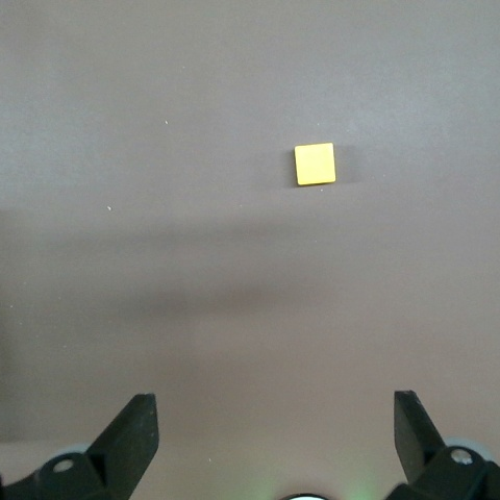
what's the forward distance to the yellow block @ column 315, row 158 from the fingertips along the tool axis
Approx. 38.3 cm
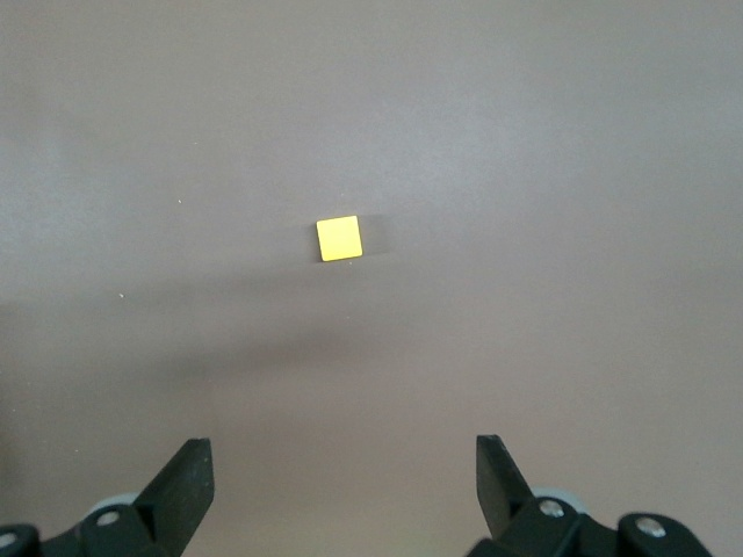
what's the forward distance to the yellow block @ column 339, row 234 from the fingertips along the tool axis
Approx. 40.4 cm
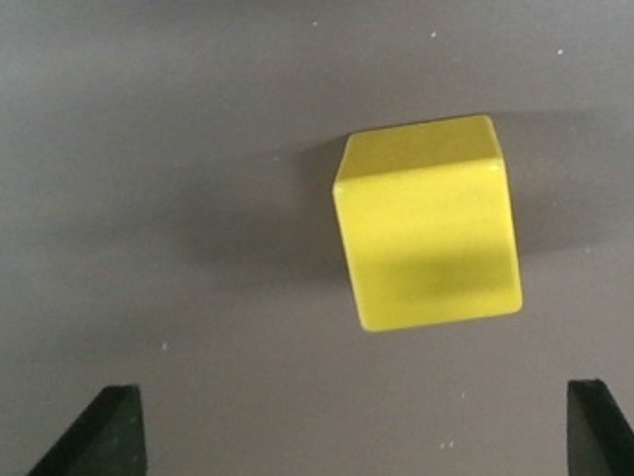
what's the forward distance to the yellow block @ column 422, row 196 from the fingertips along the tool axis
Approx. 4.8 cm
